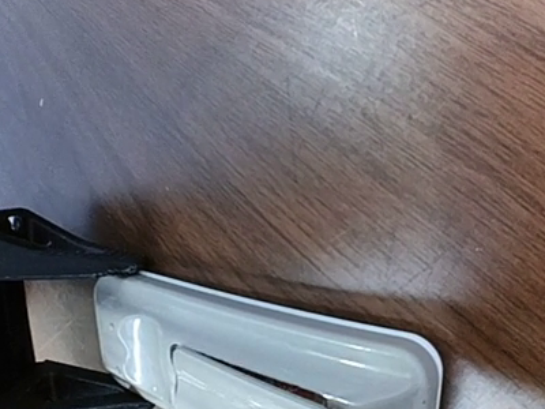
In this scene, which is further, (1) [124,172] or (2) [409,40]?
(1) [124,172]

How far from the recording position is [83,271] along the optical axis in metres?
0.155

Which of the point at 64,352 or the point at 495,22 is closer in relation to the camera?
the point at 495,22

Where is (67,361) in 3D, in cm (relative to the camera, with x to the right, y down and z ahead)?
(-11.5, 8.6, 23.0)

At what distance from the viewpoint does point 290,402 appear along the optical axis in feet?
0.364

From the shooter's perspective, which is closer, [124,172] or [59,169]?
[124,172]

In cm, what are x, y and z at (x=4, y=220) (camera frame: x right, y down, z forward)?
(-10.3, 0.6, 15.8)

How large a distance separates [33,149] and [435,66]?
0.698ft

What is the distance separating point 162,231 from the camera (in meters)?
0.168

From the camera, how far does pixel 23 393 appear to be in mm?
162

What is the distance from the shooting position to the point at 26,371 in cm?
18.4

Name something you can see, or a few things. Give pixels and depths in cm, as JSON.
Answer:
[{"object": "cover", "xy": [233, 404], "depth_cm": 12.3}]

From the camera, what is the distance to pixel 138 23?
0.562 feet

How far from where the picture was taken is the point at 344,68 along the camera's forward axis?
0.120 meters

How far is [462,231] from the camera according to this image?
10.5cm

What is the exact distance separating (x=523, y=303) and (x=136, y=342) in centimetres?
12.1

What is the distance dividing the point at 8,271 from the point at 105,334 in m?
0.043

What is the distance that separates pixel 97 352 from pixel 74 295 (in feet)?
0.100
